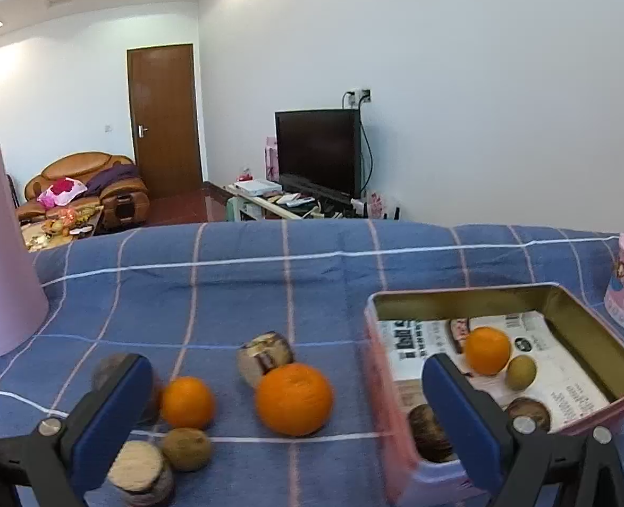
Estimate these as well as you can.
range to the spot at (171, 119): 3.665 meters
depth reading for the spot at (167, 273): 0.301 meters
depth at the spot at (461, 195): 1.223 meters
Euclidean the spot at (301, 340)–the spot at (176, 415): 0.123 meters
far object the spot at (189, 63) vs the spot at (176, 415): the spot at (189, 63)
lens-to-spot at (33, 404) distance: 0.162 meters
estimated depth of the spot at (301, 340): 0.262 meters
